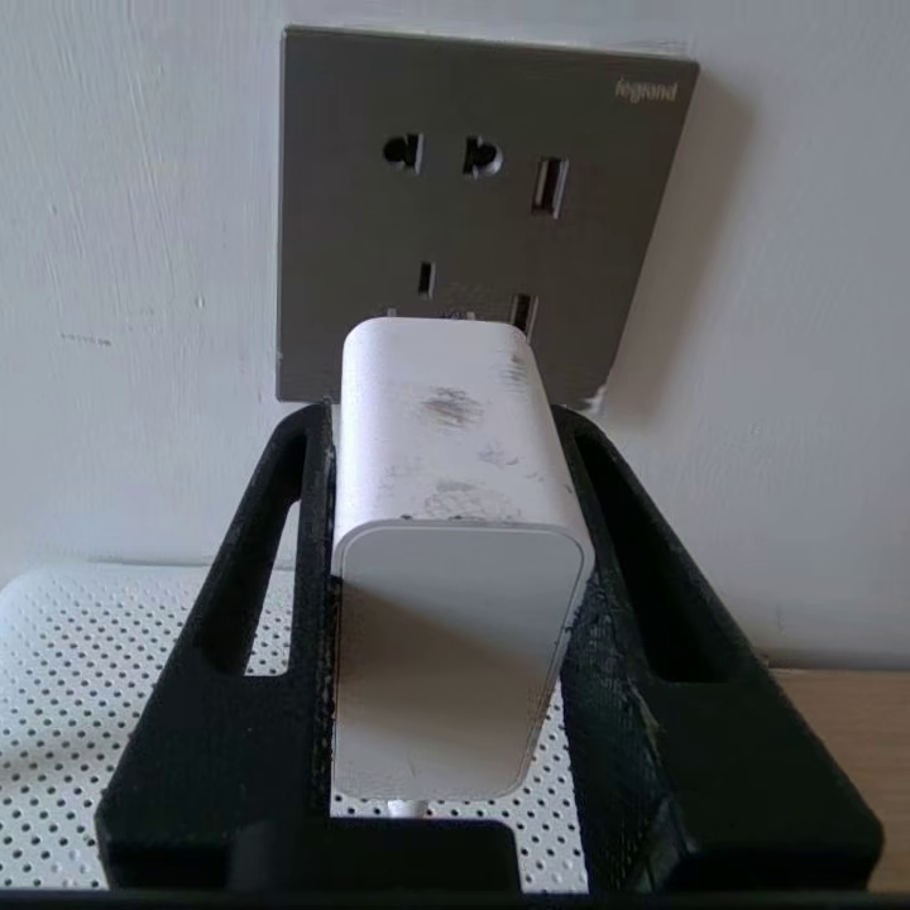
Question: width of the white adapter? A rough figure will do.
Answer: 1 inch

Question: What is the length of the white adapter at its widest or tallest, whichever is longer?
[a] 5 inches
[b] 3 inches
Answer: b

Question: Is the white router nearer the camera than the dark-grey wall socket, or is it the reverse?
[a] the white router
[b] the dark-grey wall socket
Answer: b

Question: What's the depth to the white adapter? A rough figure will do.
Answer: 3 inches

